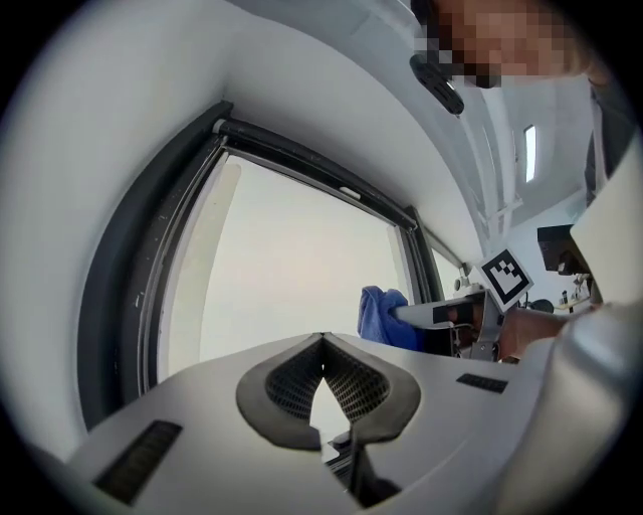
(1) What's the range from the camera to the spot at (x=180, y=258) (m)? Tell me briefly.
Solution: Its depth is about 0.213 m.
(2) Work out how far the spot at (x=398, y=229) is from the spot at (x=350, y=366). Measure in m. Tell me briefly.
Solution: About 0.771 m.
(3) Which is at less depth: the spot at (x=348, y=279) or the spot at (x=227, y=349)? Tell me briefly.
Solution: The spot at (x=227, y=349) is in front.
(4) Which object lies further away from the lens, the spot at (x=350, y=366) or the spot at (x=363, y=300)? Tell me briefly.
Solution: The spot at (x=363, y=300), by depth.
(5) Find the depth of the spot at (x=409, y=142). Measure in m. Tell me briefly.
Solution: Maybe 0.407 m.
